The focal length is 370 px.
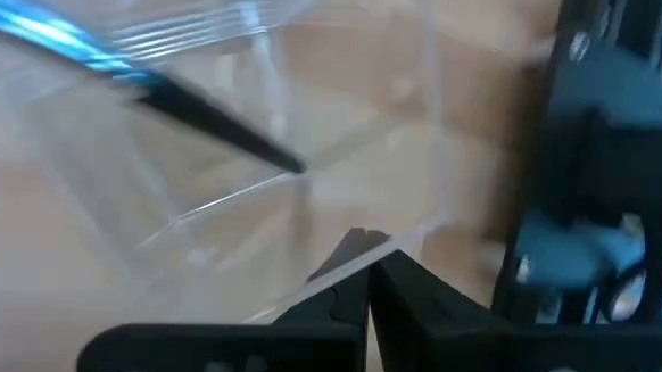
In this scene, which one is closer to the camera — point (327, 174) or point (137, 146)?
point (137, 146)

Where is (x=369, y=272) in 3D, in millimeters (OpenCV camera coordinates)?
(8, 19, 80)

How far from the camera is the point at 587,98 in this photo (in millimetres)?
168

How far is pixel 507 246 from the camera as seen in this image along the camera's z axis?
0.172 meters

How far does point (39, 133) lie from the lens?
10.9 centimetres

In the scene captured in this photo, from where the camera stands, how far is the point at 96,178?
0.381 feet

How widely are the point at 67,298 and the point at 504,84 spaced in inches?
7.86

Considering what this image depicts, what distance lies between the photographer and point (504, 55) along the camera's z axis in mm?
176

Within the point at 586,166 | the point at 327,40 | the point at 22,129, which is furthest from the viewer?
the point at 586,166

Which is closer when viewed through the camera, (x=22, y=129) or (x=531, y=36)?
(x=22, y=129)

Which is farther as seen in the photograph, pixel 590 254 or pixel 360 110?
pixel 590 254

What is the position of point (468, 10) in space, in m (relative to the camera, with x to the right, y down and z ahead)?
(0.061, -0.079, 0.164)

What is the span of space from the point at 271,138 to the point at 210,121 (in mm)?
22

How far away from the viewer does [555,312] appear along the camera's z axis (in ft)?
0.576

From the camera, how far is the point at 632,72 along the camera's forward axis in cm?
17.5

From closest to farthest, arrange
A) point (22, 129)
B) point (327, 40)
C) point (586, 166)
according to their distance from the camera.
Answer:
point (22, 129) → point (327, 40) → point (586, 166)

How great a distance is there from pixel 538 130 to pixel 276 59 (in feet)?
0.391

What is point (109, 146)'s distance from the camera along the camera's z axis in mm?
117

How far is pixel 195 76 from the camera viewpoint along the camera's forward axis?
123 millimetres

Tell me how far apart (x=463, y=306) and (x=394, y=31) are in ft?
0.398

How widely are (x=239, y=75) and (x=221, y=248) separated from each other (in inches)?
2.46

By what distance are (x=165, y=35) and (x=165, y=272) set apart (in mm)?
80

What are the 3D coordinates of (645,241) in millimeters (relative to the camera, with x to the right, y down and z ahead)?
(140, 25, 162)
